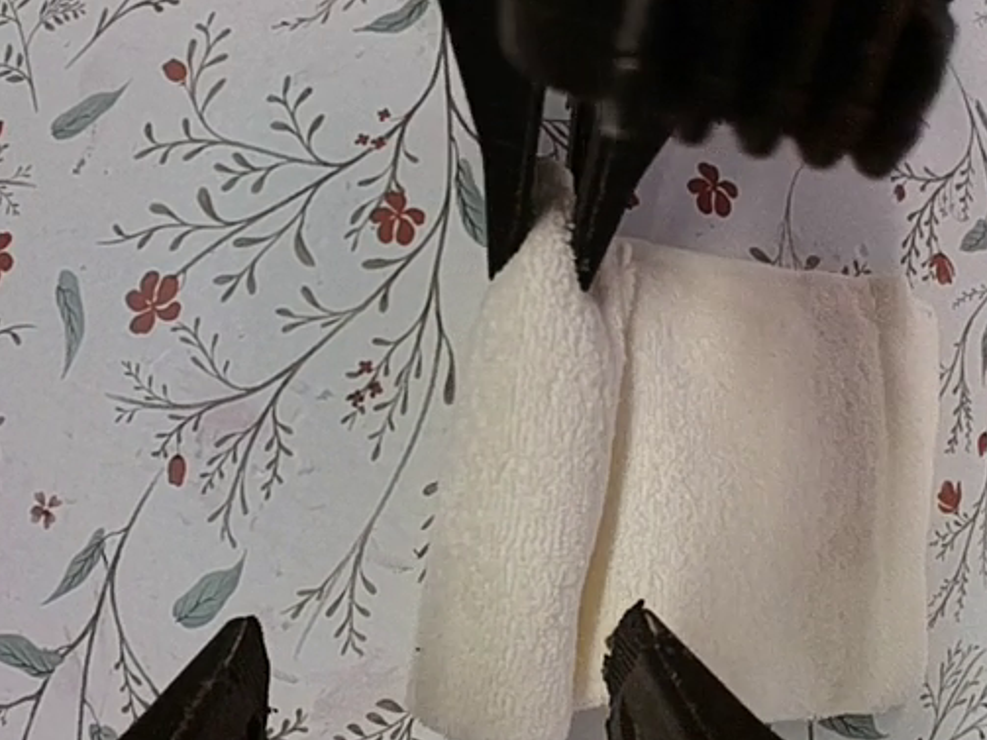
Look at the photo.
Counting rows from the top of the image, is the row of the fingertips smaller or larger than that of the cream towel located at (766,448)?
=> Larger.
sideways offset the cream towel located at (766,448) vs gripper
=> Right: 9.0 centimetres.
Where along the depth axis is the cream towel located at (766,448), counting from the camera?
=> Roughly 16.4 centimetres.
